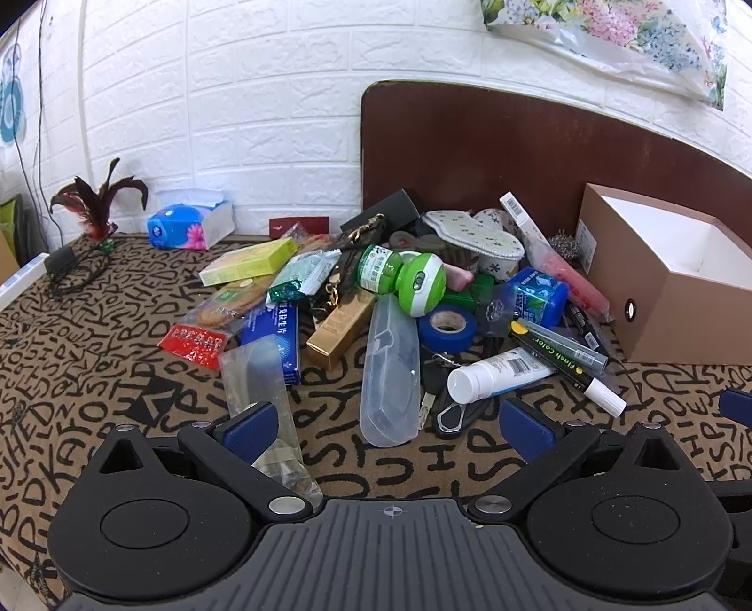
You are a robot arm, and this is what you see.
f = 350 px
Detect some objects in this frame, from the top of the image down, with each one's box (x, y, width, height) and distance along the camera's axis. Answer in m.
1. blue tissue pack: [147, 188, 88, 63], 0.497 m
2. yellow box: [199, 238, 98, 48], 0.381 m
3. green bottle: [357, 245, 46, 50], 0.325 m
4. green snack packet: [267, 250, 74, 52], 0.328 m
5. brown cardboard box: [307, 287, 69, 83], 0.316 m
6. clear plastic case: [360, 294, 61, 153], 0.241 m
7. black marker pen: [565, 301, 43, 57], 0.352 m
8. blue box: [239, 302, 61, 83], 0.342 m
9. blue tape roll: [418, 305, 59, 49], 0.363 m
10. black marker pen: [510, 321, 116, 97], 0.272 m
11. clear plastic bag: [219, 335, 103, 173], 0.274 m
12. white tube: [447, 347, 109, 58], 0.269 m
13. key: [419, 362, 30, 68], 0.308 m
14. key: [433, 398, 61, 41], 0.261 m

